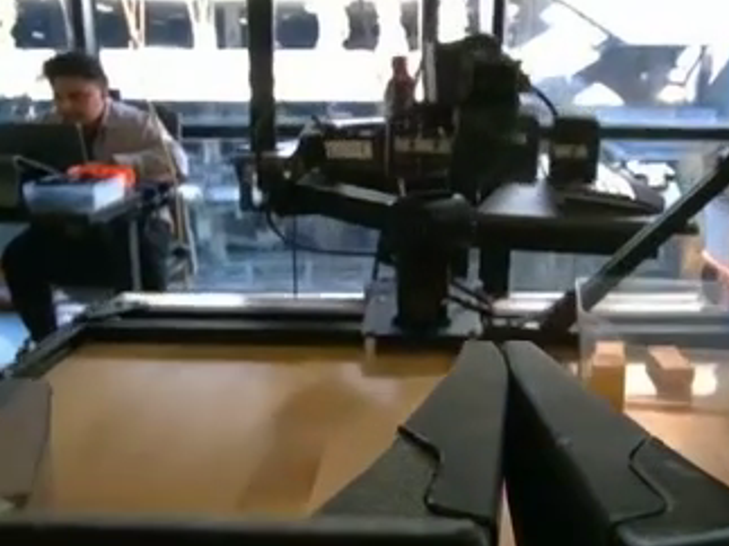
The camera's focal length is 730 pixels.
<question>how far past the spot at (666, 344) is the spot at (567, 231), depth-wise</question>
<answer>0.303 m</answer>
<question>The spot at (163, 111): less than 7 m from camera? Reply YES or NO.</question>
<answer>YES</answer>
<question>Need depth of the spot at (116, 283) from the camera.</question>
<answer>2.249 m</answer>
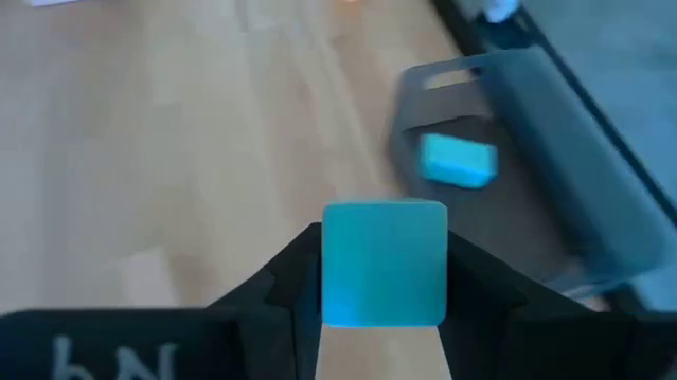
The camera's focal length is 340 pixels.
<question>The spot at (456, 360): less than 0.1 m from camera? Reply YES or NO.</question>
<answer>YES</answer>
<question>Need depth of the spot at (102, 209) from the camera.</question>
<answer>0.277 m</answer>
